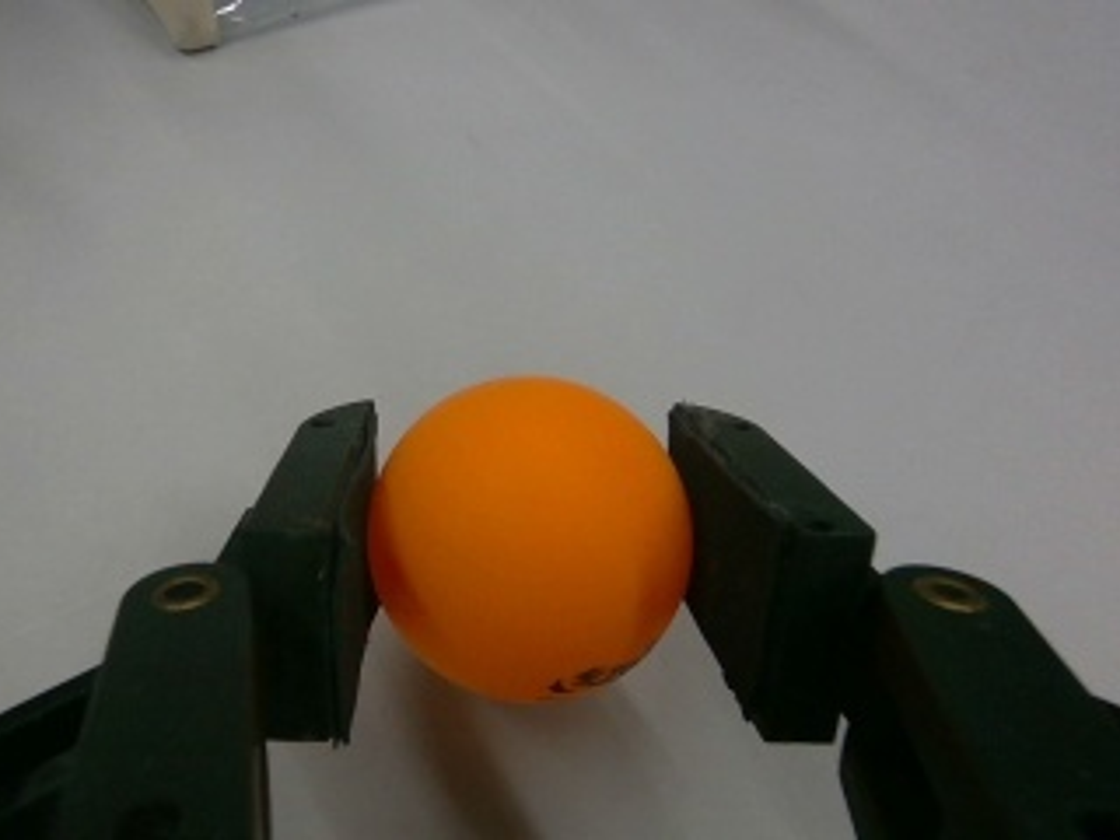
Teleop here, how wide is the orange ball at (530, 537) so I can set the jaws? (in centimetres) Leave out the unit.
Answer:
3.4
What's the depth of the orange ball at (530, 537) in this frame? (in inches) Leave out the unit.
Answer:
2.8
